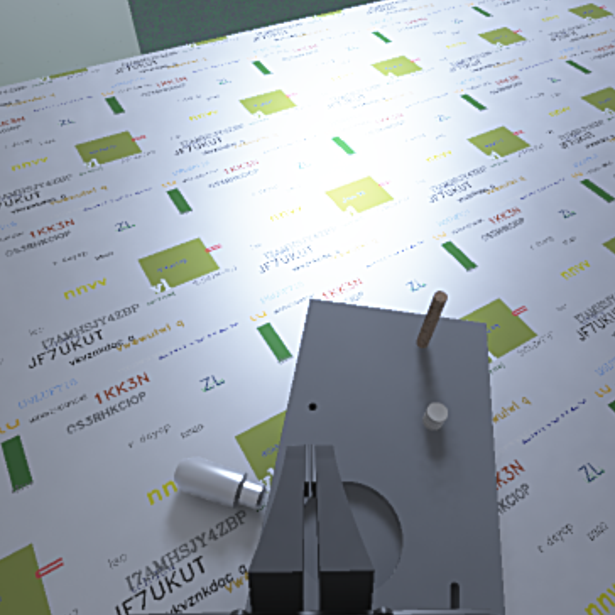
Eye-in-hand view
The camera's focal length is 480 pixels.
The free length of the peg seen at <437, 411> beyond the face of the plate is 1 cm.
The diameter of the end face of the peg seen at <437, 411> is 1 cm.
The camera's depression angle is 51 deg.
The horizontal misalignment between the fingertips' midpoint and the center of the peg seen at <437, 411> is 8 cm.
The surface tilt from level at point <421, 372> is 0 deg.
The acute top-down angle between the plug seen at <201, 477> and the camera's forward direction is 74 deg.
